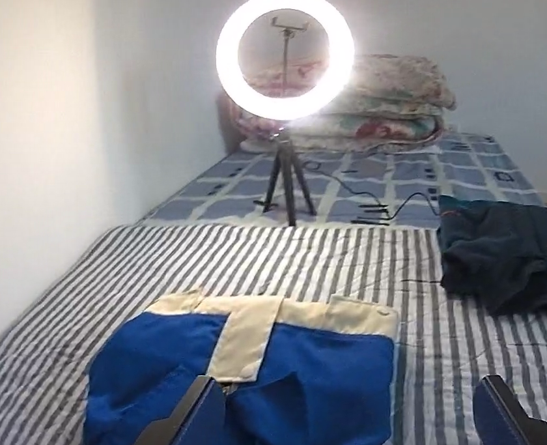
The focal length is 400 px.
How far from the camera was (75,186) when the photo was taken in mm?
788

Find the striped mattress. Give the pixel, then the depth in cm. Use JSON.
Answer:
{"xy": [520, 362], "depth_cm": 38.6}

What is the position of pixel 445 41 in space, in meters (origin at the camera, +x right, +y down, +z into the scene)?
(0.705, -0.816, 1.514)

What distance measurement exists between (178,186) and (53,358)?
0.73 m

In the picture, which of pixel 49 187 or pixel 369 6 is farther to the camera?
pixel 369 6

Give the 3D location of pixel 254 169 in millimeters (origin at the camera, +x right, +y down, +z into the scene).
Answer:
(-61, -163, 1229)

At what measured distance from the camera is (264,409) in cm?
32.4

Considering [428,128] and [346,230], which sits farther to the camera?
[428,128]

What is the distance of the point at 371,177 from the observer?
107.9cm

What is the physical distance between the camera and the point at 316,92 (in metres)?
0.75

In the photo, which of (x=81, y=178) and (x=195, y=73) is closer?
(x=81, y=178)

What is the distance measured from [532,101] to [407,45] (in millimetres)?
611

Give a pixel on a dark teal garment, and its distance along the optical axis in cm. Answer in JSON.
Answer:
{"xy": [525, 251], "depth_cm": 49.8}

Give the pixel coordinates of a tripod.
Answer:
(286, 53)

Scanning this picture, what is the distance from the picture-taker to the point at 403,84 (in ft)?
3.80

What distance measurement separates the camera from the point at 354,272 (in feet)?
2.03

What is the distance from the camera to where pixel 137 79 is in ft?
3.17

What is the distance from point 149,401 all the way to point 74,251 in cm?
54.6

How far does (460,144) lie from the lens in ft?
4.62

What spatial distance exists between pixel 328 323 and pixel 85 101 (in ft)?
2.38
